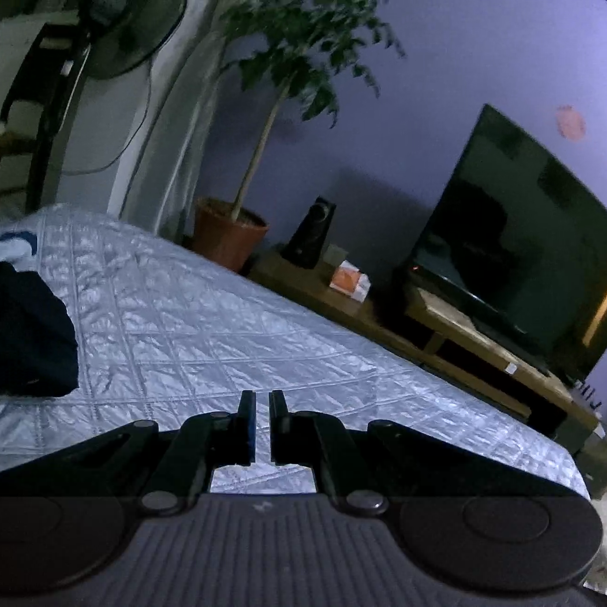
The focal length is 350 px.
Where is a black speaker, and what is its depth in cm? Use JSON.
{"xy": [313, 234], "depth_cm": 116.4}
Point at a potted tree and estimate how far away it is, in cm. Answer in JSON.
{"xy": [229, 231], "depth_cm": 100.5}
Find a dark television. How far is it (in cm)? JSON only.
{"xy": [520, 243], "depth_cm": 93.1}
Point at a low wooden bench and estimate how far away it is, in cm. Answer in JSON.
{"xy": [474, 346], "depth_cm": 95.8}
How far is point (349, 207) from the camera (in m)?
1.31
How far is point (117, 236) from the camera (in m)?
0.55
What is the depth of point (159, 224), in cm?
112.1
